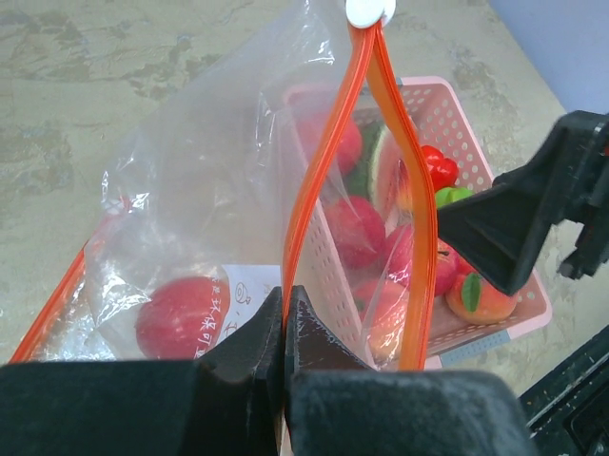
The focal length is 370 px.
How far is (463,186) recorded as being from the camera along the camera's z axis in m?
0.43

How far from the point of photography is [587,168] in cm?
16.4

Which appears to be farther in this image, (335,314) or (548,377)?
(548,377)

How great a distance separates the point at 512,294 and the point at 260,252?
244 millimetres

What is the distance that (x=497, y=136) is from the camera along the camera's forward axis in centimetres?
54.5

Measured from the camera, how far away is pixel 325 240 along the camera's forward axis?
33.1cm

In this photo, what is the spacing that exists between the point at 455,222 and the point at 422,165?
8.8 centimetres

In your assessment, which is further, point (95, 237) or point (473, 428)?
point (95, 237)

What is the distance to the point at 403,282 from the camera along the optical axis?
13.91 inches

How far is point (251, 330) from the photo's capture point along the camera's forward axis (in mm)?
101

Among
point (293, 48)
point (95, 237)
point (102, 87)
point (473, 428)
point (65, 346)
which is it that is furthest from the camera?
point (293, 48)

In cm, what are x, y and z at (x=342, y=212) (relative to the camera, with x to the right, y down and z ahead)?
(3.3, -1.9, 37.5)

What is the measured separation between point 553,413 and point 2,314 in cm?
56.5

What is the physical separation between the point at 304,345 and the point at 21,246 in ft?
1.17

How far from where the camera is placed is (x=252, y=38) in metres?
0.48

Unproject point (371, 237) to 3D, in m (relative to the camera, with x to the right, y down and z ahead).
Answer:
(0.062, 0.006, 0.371)

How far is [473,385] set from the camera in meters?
0.03

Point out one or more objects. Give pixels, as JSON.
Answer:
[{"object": "clear zip-top bag", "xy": [209, 199]}]
